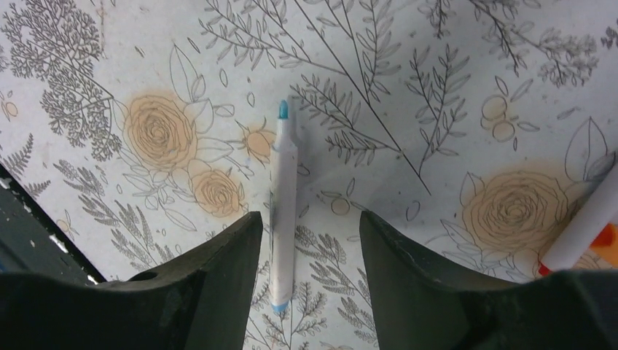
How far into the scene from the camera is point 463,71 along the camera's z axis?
4.76 inches

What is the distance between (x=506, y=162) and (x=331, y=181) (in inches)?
2.93

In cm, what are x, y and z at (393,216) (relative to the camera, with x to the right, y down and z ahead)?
(3.9, 1.8, 14.9)

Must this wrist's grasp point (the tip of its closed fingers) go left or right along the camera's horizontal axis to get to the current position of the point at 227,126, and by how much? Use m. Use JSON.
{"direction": "left", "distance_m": 0.040}

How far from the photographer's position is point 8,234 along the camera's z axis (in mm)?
210

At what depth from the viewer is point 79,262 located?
0.21 m

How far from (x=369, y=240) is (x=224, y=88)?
0.303 ft

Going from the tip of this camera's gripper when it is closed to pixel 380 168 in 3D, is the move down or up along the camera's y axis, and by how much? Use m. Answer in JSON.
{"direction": "up", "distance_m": 0.023}

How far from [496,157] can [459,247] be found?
0.04m

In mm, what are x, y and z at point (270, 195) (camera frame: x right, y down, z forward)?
(-21, 9, 159)

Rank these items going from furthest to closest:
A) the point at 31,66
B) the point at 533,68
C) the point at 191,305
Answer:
the point at 31,66 > the point at 533,68 > the point at 191,305

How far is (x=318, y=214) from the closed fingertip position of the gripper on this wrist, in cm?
0.9

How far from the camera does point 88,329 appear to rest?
0.133 feet

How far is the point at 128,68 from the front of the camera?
0.489ft

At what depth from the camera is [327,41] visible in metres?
0.13

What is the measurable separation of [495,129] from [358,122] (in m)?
0.06

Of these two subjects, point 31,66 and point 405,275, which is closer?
point 405,275

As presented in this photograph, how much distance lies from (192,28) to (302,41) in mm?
49

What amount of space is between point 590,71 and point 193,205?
0.18 metres

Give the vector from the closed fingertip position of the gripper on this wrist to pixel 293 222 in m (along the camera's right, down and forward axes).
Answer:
(-0.009, 0.004, 0.010)

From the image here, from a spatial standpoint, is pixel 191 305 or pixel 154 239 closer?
pixel 191 305

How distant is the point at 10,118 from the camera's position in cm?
17.5

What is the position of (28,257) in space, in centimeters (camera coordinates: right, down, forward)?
(-19.6, 5.5, 21.6)

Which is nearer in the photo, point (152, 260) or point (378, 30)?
point (378, 30)

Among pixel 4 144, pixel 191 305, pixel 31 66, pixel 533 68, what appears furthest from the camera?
pixel 4 144

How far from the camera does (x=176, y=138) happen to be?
6.21 inches

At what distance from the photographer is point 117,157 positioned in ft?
0.56
